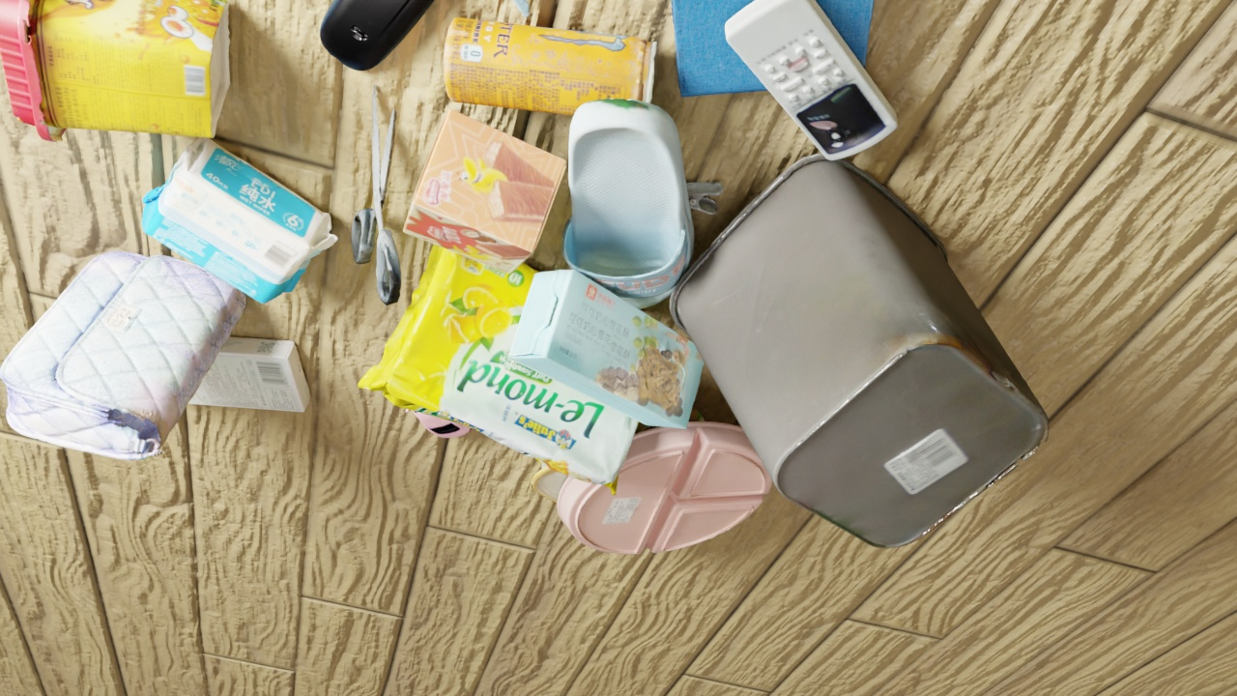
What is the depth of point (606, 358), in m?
0.708
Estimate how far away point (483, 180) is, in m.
0.639
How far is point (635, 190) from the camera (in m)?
0.648
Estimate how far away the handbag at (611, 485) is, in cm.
90.6
